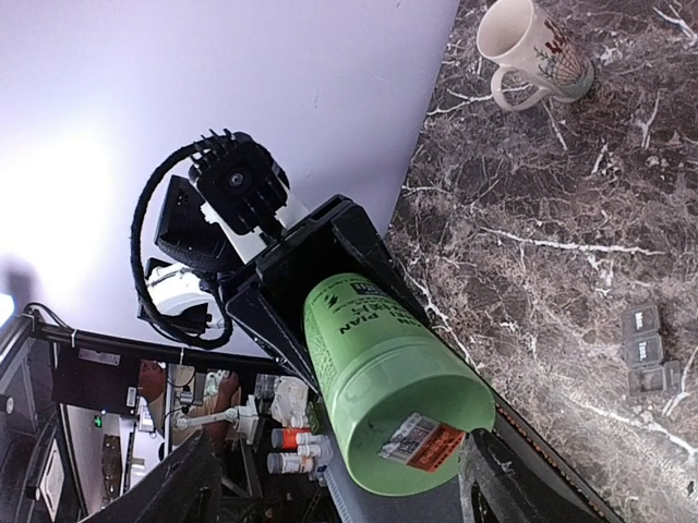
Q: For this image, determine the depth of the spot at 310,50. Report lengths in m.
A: approximately 0.646 meters
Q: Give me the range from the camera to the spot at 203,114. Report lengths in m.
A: approximately 0.628 meters
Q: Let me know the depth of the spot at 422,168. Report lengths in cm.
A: approximately 69.5 centimeters
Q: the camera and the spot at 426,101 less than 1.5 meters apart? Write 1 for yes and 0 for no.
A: 1
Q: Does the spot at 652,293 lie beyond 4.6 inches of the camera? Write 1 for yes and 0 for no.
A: 1
